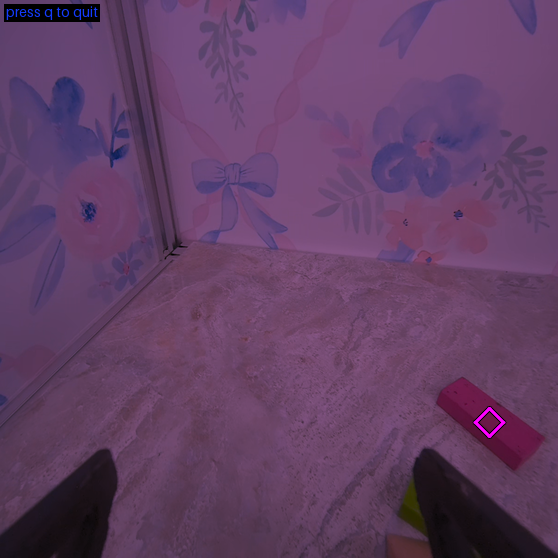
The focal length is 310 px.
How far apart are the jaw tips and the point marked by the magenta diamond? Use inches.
8.3 inches
